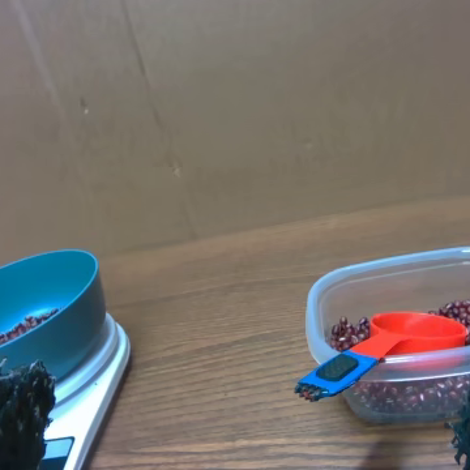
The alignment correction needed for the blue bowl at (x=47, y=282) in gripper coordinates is 9.0 inches left and 6.3 inches down.
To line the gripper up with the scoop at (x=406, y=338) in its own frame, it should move 3.6 inches right and 4.0 inches down.
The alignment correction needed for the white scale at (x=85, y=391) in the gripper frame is 6.0 inches left and 7.8 inches down.
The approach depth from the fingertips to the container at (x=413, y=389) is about 4.9 inches.
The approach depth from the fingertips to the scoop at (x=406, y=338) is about 5.7 inches.
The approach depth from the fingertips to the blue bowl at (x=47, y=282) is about 12.1 inches.
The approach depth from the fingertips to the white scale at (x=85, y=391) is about 7.7 inches.
